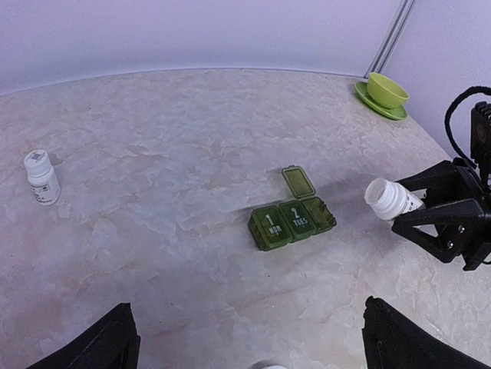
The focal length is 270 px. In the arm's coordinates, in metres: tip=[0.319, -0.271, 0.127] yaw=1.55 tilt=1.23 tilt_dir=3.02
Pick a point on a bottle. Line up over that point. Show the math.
Bottle: at (41, 176)
Where the gripper would land: (210, 356)
Gap right in the image ≈ -0.173 m
Gap up in the image ≈ 0.118 m
Image right, in the arm's axes = (cos(yaw), sin(yaw)) = (cos(1.55), sin(1.55)) = (0.021, 1.000)
Image up, in the arm's axes = (-sin(yaw), cos(yaw)) = (-1.000, 0.021)
Move = gap right * image right + gap up * image up = -0.173 * (0.021, 1.000) + 0.118 * (-1.000, 0.021) = (-0.122, -0.171) m
Goal = tip + move = (0.319, -0.271) + (-0.122, -0.171) = (0.197, -0.442) m
Length of the move = sqrt((-0.122)^2 + (-0.171)^2) = 0.210 m
Lined up before moving (within 0.02 m)? 0.210 >= 0.02, so no
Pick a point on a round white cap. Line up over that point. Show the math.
Round white cap: at (36, 161)
Where the gripper would land: (210, 356)
Gap right in the image ≈ -0.179 m
Gap up in the image ≈ 0.123 m
Image right, in the arm's axes = (cos(yaw), sin(yaw)) = (cos(1.55), sin(1.55)) = (0.021, 1.000)
Image up, in the arm's axes = (-sin(yaw), cos(yaw)) = (-1.000, 0.021)
Move = gap right * image right + gap up * image up = -0.179 * (0.021, 1.000) + 0.123 * (-1.000, 0.021) = (-0.127, -0.176) m
Goal = tip + move = (0.319, -0.271) + (-0.127, -0.176) = (0.192, -0.447) m
Length of the move = sqrt((-0.127)^2 + (-0.176)^2) = 0.217 m
Lined up before moving (within 0.02 m)? 0.217 >= 0.02, so no
